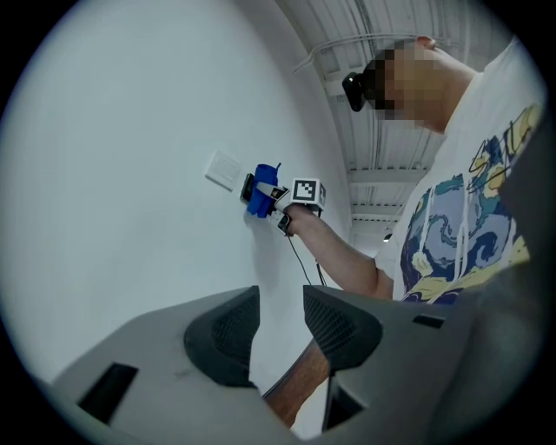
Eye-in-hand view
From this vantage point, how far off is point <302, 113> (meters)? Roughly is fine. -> 0.77 meters
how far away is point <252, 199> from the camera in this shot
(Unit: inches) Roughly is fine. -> 16 inches
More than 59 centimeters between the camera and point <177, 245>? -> no
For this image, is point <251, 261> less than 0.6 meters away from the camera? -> yes
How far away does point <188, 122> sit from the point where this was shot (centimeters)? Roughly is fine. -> 23 centimeters
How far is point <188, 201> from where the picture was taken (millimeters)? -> 258 millimeters
